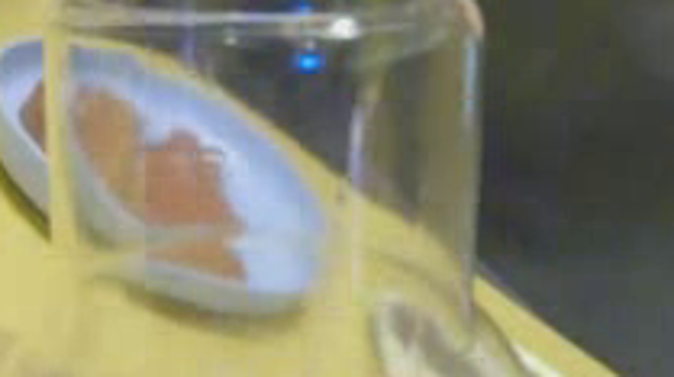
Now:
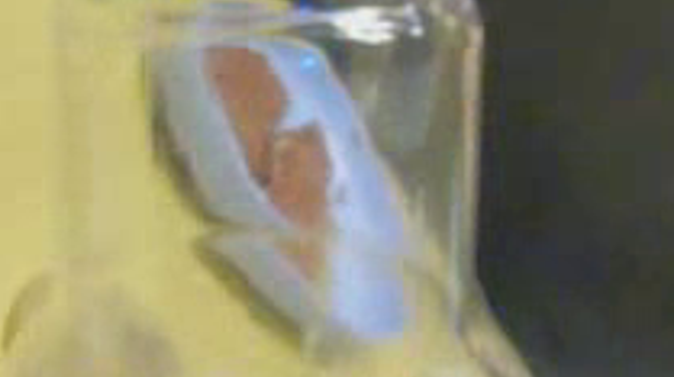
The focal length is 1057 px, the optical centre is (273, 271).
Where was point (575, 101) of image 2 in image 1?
hidden
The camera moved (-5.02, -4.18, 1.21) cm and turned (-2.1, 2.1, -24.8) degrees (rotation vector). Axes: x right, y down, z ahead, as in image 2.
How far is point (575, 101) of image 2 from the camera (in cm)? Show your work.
In image 1: hidden, so can't triangulate
Estimated depth ≈ 79.0 cm
